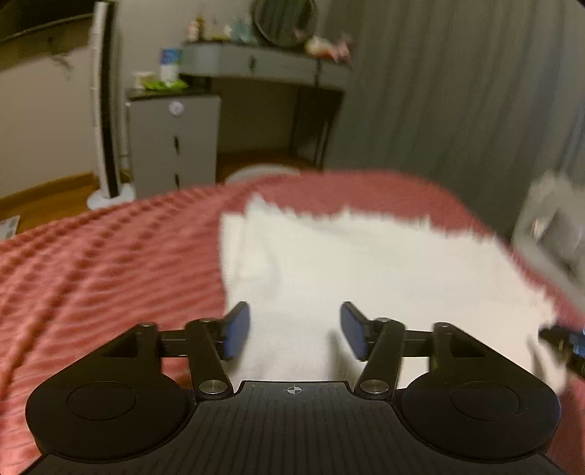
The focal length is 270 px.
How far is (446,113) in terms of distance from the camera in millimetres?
919

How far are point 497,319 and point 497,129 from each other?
0.94m

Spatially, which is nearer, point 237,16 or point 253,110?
point 237,16

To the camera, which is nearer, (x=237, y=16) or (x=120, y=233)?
(x=120, y=233)

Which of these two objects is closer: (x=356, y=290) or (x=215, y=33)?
(x=356, y=290)

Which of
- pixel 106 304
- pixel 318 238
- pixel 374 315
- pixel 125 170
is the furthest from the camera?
pixel 125 170

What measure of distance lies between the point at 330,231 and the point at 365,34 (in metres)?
1.36

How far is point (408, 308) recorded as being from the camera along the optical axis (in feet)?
0.77

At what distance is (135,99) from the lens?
81.1 centimetres

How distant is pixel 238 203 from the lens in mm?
339

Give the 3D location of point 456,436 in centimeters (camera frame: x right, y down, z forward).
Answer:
(3.5, 4.1, 3.8)

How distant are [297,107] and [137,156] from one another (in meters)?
1.06

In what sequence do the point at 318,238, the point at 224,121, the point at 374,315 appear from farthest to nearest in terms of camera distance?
the point at 224,121 → the point at 318,238 → the point at 374,315

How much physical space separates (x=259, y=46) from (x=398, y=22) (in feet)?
2.21

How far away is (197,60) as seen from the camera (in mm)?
905

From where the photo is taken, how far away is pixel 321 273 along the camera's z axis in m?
0.24

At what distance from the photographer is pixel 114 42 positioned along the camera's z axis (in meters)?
0.71

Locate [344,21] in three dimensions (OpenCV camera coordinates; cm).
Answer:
(31.6, -122.5, 114.6)

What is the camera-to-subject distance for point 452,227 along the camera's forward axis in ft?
1.29

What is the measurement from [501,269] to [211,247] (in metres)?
0.39

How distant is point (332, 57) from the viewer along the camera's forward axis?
1269 millimetres

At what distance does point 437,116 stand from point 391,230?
3.130 feet

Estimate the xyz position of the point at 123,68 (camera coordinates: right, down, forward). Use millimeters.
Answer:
(-765, -789, 907)
